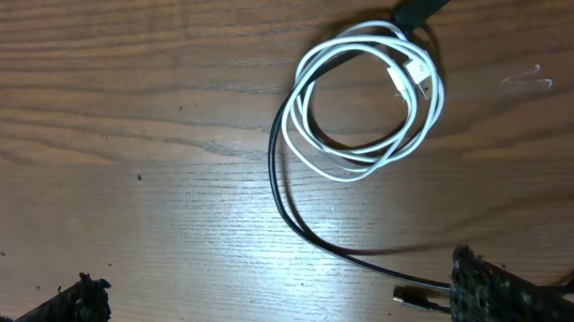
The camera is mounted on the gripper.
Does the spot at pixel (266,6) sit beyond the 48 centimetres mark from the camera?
no
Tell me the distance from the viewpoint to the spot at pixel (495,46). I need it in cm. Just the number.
20.0
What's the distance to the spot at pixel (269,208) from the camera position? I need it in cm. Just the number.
25.6
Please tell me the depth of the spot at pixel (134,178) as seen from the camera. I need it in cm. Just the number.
26.1
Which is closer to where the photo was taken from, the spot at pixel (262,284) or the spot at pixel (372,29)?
spot at pixel (372,29)
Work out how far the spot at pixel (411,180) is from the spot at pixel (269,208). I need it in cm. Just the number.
10.0
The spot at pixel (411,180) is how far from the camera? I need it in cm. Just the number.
23.4
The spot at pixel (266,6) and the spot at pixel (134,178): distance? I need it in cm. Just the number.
15.8
